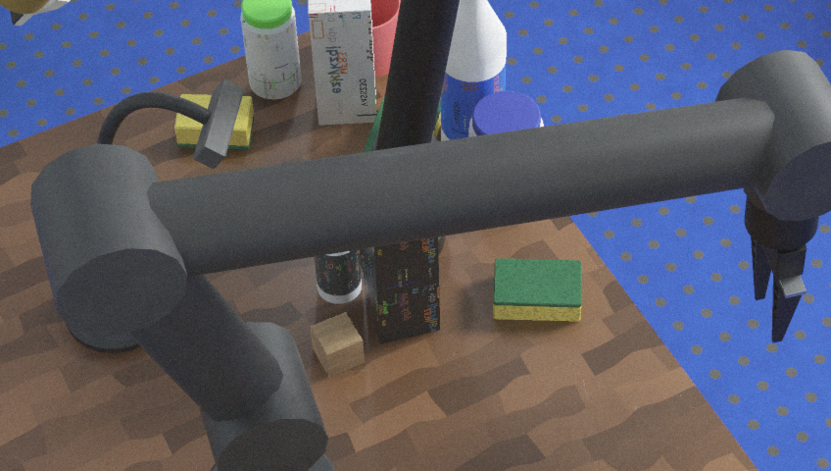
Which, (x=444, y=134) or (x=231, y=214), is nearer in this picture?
(x=231, y=214)

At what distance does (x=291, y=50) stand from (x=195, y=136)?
15.6 centimetres

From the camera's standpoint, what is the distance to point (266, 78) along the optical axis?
2.280m

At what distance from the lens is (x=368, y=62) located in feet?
7.232

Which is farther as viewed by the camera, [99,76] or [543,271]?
[99,76]

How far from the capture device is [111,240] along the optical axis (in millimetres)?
1482

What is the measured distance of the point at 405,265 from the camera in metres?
1.980

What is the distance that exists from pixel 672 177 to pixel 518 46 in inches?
75.50

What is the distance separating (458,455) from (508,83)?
5.252 ft

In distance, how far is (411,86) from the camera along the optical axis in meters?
1.918

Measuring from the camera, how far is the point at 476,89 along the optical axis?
2.129 meters

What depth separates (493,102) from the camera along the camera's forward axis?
6.968 feet

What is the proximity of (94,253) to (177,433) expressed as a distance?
1.869 feet

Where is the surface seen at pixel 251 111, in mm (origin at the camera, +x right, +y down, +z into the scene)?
(-200, -151, 2271)

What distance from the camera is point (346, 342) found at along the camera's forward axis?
202.6 cm

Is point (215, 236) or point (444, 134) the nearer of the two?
point (215, 236)

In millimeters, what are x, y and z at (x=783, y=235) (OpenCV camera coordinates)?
(354, 0, 1798)
